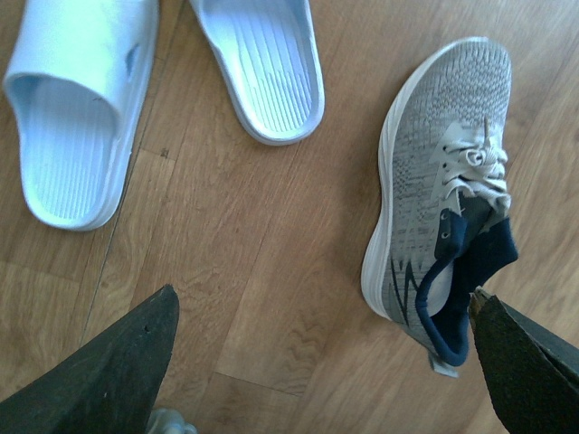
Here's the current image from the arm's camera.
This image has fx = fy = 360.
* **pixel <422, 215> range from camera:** 28.9 centimeters
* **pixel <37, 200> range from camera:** 31.3 centimeters
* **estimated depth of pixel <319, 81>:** 31.2 centimeters
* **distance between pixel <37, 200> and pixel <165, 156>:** 11.5 centimeters
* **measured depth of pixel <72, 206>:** 31.7 centimeters
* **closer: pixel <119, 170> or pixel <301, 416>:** pixel <119, 170>
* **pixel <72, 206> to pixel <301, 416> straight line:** 33.2 centimeters
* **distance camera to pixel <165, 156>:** 33.5 centimeters
